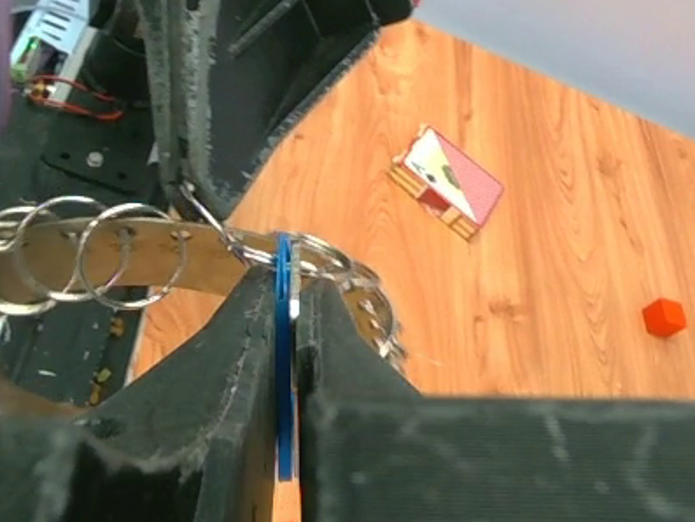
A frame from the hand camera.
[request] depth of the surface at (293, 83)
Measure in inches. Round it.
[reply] 7in
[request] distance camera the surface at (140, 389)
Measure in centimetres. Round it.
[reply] 9cm
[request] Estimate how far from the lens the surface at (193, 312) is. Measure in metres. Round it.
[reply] 0.50m
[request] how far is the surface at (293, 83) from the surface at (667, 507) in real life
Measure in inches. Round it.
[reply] 7in
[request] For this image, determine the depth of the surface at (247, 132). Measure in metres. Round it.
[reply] 0.17m
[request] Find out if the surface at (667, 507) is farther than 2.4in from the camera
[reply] no
